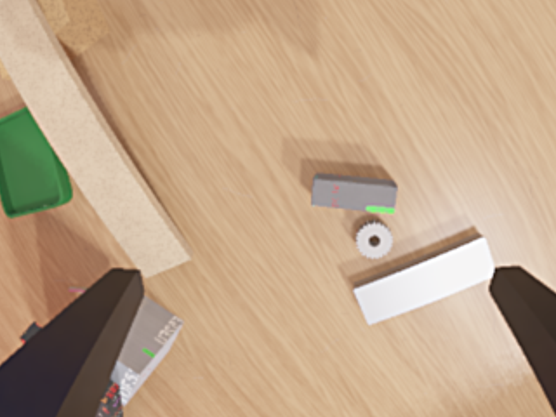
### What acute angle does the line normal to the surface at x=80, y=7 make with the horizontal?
0 deg

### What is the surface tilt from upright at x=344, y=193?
90 deg

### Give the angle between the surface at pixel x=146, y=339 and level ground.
90 deg

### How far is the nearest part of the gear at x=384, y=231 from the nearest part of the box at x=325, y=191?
1.2 centimetres

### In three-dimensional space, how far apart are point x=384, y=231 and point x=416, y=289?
5.1 centimetres

